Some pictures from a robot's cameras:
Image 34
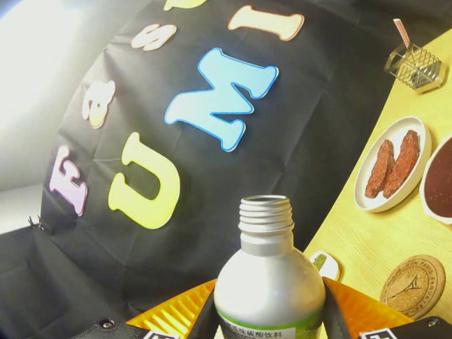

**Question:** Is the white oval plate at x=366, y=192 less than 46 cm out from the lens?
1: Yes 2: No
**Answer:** 1: Yes

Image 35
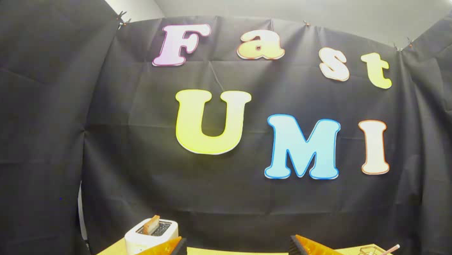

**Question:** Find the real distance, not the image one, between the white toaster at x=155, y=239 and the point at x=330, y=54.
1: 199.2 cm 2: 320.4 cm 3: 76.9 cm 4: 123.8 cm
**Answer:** 4: 123.8 cm

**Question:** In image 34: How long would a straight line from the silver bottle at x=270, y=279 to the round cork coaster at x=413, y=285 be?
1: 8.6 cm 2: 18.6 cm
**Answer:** 2: 18.6 cm

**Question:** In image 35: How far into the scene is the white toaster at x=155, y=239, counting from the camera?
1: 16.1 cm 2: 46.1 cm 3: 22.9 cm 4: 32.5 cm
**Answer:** 2: 46.1 cm

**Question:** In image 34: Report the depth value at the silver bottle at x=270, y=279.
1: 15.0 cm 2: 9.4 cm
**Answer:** 2: 9.4 cm

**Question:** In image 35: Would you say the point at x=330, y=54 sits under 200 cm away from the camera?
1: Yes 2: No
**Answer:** 1: Yes

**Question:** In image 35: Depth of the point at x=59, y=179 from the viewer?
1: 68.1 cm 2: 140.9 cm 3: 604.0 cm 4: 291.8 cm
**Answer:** 1: 68.1 cm

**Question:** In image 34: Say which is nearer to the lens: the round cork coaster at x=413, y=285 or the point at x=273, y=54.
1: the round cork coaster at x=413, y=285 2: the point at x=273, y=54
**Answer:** 1: the round cork coaster at x=413, y=285

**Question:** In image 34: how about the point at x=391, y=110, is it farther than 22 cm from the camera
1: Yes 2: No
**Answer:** 1: Yes

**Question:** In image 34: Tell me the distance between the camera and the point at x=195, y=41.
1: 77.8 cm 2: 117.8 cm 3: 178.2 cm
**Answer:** 1: 77.8 cm

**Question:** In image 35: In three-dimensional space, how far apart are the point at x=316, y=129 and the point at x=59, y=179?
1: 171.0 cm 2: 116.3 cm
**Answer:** 2: 116.3 cm

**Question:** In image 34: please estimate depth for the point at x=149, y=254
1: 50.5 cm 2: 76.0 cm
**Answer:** 2: 76.0 cm

